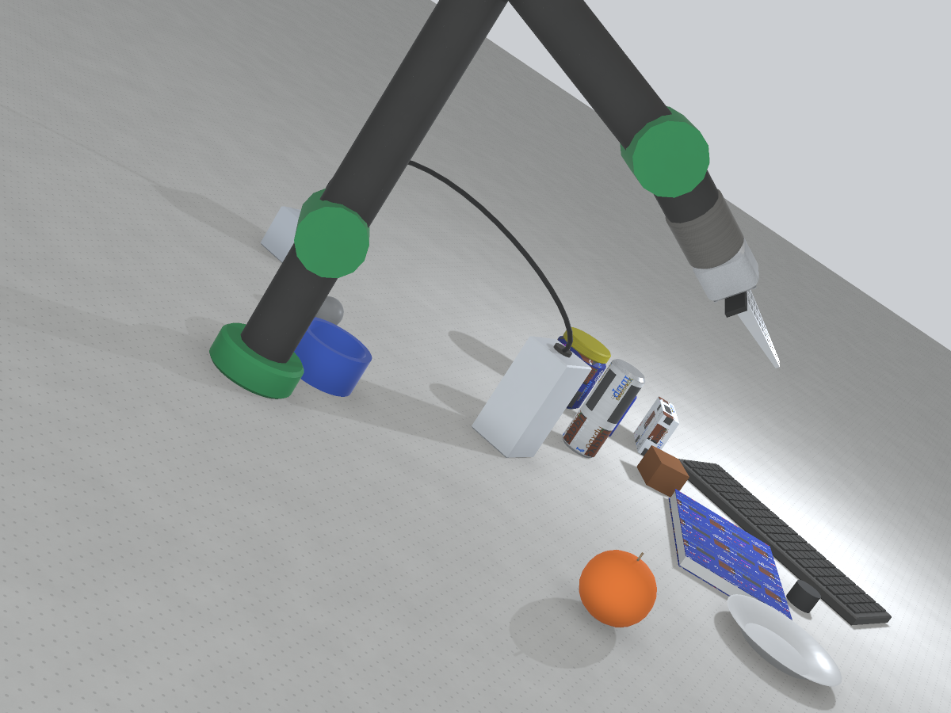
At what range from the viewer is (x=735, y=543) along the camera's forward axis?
194.5cm

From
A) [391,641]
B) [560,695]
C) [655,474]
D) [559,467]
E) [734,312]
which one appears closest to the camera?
[391,641]

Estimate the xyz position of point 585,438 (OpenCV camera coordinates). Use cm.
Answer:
(14.7, 11.0, 194.7)

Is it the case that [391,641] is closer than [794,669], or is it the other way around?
[391,641]

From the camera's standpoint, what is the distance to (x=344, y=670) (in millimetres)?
1139

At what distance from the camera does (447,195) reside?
9.812ft

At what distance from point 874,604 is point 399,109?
107.0 cm

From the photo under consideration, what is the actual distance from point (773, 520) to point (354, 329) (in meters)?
0.708

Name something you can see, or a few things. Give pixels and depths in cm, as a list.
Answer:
- cylinder [803, 596]: 190.2 cm

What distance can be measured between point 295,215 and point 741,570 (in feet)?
2.476

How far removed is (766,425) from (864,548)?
44.6 cm

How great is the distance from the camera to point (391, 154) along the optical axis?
1457 millimetres

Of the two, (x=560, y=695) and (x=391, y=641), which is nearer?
(x=391, y=641)

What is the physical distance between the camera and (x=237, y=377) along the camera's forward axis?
1510mm

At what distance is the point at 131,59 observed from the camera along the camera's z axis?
2497 mm

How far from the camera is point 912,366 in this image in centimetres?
481.8

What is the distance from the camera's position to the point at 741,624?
67.08 inches

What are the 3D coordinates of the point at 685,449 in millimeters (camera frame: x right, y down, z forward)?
(331, 147, 2287)
